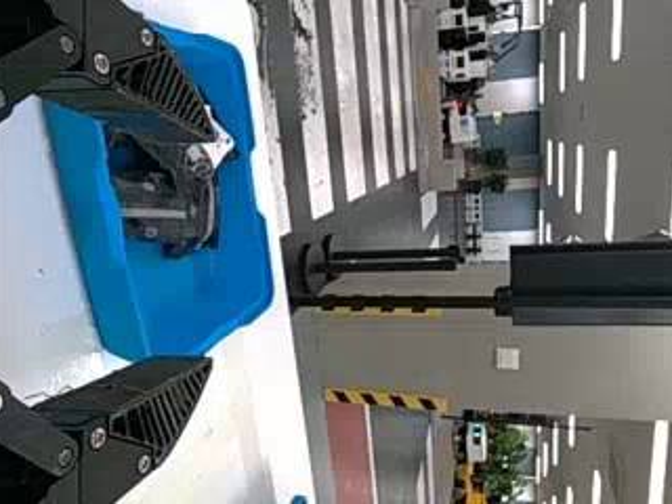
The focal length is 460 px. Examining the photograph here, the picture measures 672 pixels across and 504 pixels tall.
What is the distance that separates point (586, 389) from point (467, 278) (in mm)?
935

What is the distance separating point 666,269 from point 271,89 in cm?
197.6

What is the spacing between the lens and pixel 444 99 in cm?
911.1

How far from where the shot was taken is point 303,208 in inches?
109.12

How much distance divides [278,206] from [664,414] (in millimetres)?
2370

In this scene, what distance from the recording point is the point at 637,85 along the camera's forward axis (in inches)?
188.16

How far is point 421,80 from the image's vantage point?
6.768m

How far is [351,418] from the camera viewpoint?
3507 mm

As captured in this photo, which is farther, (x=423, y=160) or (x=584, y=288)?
(x=423, y=160)

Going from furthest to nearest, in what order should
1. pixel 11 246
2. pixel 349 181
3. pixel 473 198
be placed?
pixel 473 198 → pixel 349 181 → pixel 11 246

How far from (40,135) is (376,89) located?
4319 mm

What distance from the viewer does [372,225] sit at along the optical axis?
4.239 m

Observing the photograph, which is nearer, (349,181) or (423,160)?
(349,181)

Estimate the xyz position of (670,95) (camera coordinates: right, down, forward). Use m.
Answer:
(3.089, -1.447, 3.929)

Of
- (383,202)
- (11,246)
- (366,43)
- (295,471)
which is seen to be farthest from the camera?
(383,202)

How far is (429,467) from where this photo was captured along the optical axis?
270.04 inches

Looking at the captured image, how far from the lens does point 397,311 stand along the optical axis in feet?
8.818

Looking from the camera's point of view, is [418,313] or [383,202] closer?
[418,313]

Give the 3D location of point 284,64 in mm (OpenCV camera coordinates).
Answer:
(-280, -1043, 2536)

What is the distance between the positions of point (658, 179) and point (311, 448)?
405.8 centimetres

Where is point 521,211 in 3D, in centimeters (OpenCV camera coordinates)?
(443.3, -97.6, 1050.6)

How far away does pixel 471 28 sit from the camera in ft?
29.057

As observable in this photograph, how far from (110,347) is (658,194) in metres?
5.076
